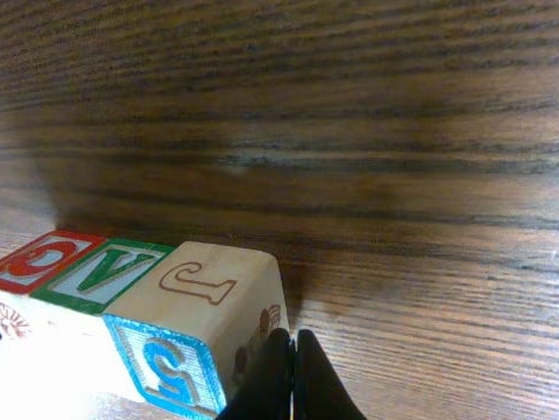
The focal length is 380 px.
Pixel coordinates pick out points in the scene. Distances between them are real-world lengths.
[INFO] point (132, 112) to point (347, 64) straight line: 5.6 centimetres
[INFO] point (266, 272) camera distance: 9.2 centimetres
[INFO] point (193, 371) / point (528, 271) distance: 6.9 centimetres
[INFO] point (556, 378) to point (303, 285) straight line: 5.8 centimetres
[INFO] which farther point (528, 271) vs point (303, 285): point (303, 285)
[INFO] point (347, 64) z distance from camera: 6.7 centimetres
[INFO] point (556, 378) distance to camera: 7.7 centimetres
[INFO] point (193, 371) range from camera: 8.0 centimetres
